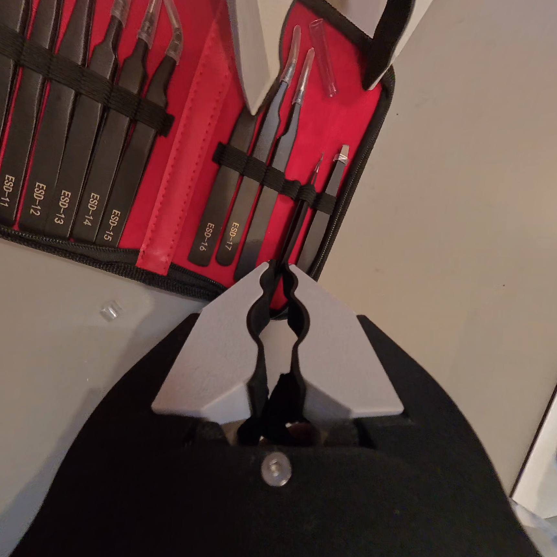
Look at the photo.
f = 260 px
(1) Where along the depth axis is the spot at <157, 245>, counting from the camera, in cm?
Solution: 13.9 centimeters.
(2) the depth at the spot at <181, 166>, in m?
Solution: 0.136 meters.
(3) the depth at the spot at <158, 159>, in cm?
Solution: 13.3 centimeters.
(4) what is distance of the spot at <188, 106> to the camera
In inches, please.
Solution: 5.2 inches.
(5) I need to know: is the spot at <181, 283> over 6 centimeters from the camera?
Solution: Yes.
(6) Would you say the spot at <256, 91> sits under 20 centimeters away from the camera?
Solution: Yes.
